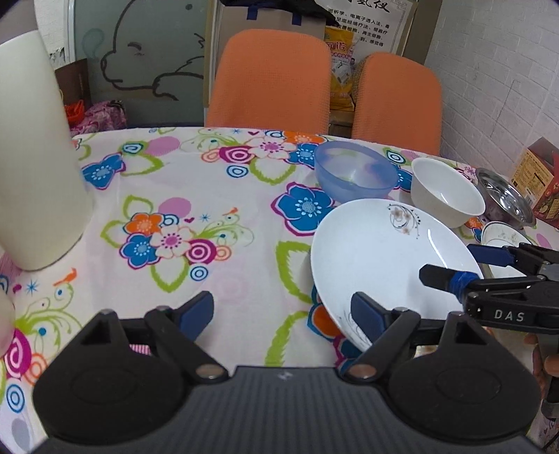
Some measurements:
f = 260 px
Can you tell how far the spot at (202, 36) is from the camera? (in centimeters)

91

What depth does the camera see the spot at (201, 216) at? (in centimeters)

24

I'd like the distance from the camera to the spot at (381, 393). (in centimeters)

5

How far does the spot at (384, 333) lie from the point of view of this shot? (in centimeters)

8

the depth at the spot at (199, 121)? (in centimeters)

123

Find the depth of the spot at (159, 89). (in centimeters)

106

In the actual world, the spot at (384, 333) is how far from the spot at (201, 216)? (in centimeters)

20

